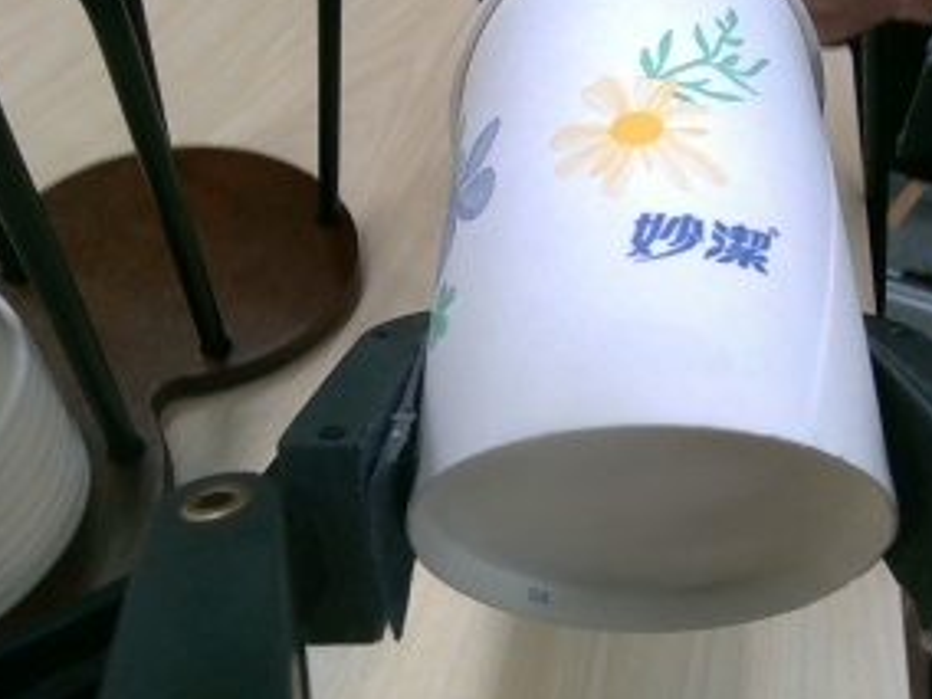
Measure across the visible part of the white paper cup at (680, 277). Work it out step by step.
Actual span ≈ 4.4 cm
Edges: (441, 277), (851, 277)
Span in pixels = 851 − 441 = 410 px
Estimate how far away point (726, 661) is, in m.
0.187
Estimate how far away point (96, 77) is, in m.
0.296
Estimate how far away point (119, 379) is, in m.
0.193
